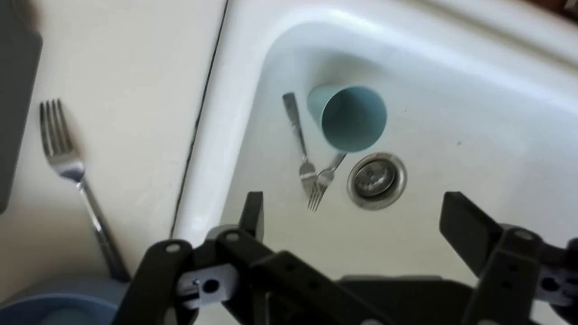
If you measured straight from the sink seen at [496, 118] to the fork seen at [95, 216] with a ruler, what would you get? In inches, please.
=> 25.3 inches
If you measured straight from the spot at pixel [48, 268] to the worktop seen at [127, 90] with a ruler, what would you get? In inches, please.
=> 8.2 inches
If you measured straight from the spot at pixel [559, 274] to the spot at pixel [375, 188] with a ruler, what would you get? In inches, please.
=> 20.4 inches
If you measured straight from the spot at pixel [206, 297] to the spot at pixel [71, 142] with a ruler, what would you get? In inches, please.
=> 10.7 inches
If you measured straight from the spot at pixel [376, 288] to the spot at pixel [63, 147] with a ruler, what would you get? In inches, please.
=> 12.6 inches
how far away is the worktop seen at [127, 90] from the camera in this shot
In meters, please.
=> 0.310 meters
